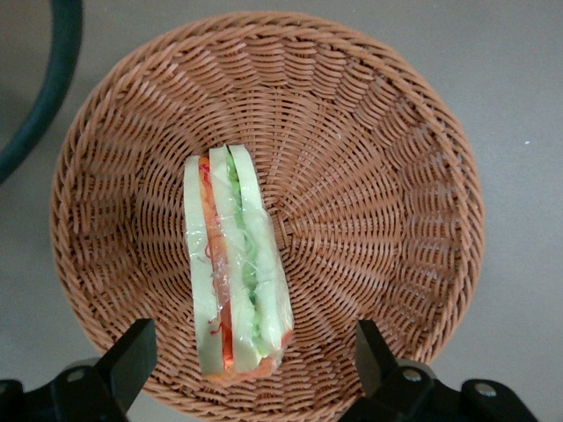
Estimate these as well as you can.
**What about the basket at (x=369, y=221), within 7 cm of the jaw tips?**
No

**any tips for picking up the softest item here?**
Grip the sandwich gently across its sides so the bread and filling don't get squashed.

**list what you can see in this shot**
A wrapped sandwich, a round brown wicker basket, a grey surface, part of a dark green curved tube-like thing, and two black gripper jaws.

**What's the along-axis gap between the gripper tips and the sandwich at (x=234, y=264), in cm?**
2.7 cm

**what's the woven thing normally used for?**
holding or serving food and small items

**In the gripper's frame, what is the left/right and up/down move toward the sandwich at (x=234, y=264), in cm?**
Left: 1.5 cm, up: 2.2 cm

